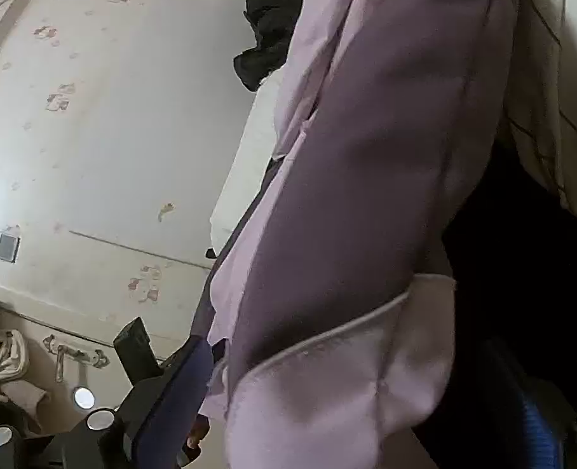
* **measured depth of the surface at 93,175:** 1.20 metres
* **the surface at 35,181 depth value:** 1.16 metres
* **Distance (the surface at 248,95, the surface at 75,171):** 0.67 metres
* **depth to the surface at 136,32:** 1.32 metres
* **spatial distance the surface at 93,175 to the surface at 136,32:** 0.61 metres
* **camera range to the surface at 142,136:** 1.25 metres
